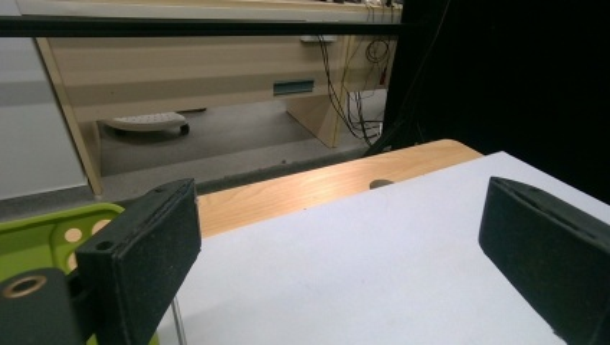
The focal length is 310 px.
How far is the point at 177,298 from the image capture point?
0.261 m

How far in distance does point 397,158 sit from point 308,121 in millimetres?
1486

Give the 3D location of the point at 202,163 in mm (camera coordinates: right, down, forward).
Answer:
(-524, -46, 1577)

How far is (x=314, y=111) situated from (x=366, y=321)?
171.4cm

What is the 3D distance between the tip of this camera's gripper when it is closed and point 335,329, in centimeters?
18.2

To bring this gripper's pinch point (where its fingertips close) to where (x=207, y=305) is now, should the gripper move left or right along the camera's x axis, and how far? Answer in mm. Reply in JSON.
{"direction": "left", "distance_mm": 91}

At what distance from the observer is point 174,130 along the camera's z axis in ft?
6.030

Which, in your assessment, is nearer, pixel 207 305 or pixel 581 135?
pixel 207 305

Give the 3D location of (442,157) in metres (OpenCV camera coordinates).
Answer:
(0.243, -0.027, 0.554)

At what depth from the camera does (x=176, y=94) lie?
4.184ft

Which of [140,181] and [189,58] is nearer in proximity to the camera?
[189,58]

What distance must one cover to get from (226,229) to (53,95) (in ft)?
3.502

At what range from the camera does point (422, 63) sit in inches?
52.29

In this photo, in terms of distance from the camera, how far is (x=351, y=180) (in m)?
0.469

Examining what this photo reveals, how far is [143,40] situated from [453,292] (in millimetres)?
1235

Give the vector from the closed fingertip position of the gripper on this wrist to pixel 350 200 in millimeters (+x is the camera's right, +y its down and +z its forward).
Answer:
(46, 28, 281)

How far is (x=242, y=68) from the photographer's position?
1339 millimetres

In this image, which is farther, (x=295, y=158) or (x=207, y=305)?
(x=295, y=158)

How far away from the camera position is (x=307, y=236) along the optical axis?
0.335 m

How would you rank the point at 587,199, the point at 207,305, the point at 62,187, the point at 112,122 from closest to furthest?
1. the point at 207,305
2. the point at 587,199
3. the point at 62,187
4. the point at 112,122

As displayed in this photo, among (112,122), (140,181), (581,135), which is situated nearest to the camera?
(581,135)

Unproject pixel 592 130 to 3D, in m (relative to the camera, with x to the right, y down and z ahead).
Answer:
(0.938, -0.138, 1.015)

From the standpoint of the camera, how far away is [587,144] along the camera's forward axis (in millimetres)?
1035

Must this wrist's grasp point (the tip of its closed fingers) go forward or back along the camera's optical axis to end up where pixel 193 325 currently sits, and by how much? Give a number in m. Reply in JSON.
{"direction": "forward", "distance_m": 0.129}

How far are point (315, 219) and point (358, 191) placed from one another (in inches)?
4.40

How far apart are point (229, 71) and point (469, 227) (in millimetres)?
1193

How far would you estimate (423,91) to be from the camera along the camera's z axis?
55.14 inches
